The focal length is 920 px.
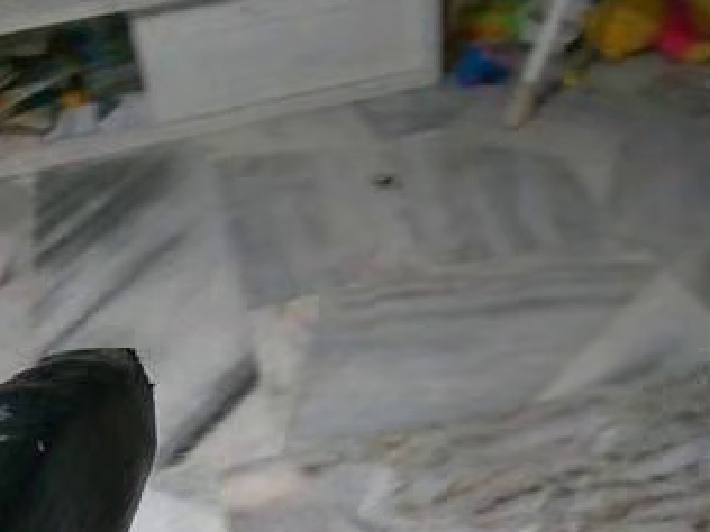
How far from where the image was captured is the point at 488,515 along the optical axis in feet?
3.258

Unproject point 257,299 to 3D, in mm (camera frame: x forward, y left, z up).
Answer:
(1339, 140, -50)

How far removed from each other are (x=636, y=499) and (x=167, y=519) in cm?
52.8

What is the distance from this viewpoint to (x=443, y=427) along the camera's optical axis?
3.626 ft

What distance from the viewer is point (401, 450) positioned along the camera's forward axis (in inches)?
42.56

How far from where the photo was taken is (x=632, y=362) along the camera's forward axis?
1164mm

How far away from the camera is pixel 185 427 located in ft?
3.759

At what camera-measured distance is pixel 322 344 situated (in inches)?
49.01

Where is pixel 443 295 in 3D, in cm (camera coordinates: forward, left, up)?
(130.7, -12.7, -4.2)

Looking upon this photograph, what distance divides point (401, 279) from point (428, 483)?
15.14 inches

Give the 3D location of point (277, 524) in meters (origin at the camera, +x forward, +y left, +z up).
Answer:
(1.011, 0.086, -0.289)

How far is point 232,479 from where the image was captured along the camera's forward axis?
106.9 centimetres

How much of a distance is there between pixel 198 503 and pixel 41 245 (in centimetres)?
63.6

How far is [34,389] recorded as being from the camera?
3.13 inches

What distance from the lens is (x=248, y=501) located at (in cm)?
103.9
